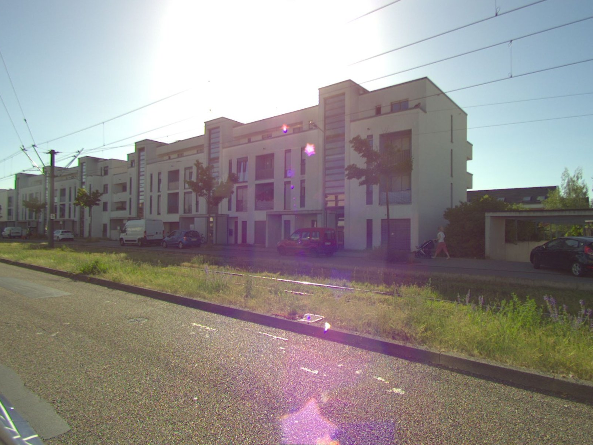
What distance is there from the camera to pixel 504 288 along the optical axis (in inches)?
388

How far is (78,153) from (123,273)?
2266 centimetres

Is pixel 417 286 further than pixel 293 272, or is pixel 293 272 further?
pixel 293 272

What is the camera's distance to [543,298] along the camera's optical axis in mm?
7960

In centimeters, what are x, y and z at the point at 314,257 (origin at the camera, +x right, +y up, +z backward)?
(104, -197, -2169)

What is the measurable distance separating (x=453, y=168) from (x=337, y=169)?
33.5ft

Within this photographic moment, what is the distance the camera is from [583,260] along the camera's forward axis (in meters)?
13.4

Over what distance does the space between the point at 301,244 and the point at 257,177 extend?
1501 centimetres

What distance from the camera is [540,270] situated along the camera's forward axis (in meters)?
15.5

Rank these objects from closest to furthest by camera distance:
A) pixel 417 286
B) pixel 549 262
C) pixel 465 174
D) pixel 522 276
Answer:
pixel 417 286, pixel 522 276, pixel 549 262, pixel 465 174

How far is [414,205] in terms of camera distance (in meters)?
25.7

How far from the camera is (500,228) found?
2160cm

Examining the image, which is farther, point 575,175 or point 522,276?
point 575,175

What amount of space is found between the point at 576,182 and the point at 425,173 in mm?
36943

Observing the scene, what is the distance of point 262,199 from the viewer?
36465 mm

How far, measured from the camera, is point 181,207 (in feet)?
143

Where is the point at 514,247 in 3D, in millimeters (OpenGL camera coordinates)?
(14012, -1589, -23838)

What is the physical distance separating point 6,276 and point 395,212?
73.0 ft

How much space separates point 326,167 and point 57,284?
2432 cm

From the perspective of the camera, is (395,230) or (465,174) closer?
(395,230)

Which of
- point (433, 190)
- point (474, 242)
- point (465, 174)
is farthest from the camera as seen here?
point (465, 174)

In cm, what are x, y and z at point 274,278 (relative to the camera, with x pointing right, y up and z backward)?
(-68, -172, -1176)

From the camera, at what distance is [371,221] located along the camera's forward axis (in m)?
27.8
